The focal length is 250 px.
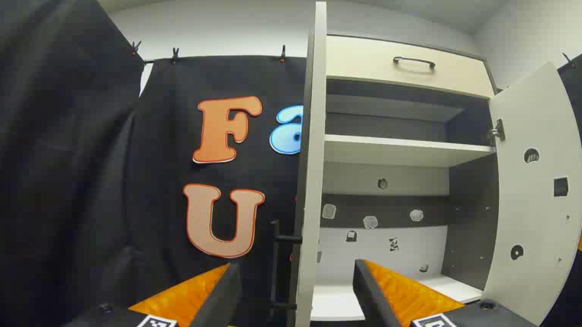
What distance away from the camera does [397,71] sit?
541mm

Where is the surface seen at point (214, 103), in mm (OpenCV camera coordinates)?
(-337, -298, 1007)

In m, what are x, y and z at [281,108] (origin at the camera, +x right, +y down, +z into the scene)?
(-0.039, -0.261, 0.998)

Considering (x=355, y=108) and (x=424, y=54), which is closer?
(x=424, y=54)

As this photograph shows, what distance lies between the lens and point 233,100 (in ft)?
3.315

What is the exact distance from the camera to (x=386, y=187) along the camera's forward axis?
0.782 metres

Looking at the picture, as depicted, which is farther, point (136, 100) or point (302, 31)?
point (302, 31)

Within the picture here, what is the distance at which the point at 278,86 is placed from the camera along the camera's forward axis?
1.045 m

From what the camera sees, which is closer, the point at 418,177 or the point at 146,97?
the point at 418,177

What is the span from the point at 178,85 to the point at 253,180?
659 mm

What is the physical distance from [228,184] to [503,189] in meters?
0.924

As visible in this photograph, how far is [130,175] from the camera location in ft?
2.768

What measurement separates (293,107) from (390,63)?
511mm

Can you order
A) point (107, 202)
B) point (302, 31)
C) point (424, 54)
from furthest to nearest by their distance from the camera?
point (302, 31) > point (107, 202) > point (424, 54)

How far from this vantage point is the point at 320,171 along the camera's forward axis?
244mm

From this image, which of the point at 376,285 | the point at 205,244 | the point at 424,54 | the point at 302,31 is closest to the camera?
the point at 376,285

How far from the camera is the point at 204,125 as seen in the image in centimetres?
97.9

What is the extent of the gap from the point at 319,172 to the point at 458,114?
712mm

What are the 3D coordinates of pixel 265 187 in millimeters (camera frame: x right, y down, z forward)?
(-99, 106, 920)

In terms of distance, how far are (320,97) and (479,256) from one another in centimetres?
69.5

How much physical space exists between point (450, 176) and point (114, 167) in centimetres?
126.6

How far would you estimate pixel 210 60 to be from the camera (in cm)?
111.9

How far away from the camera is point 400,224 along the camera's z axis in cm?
75.5
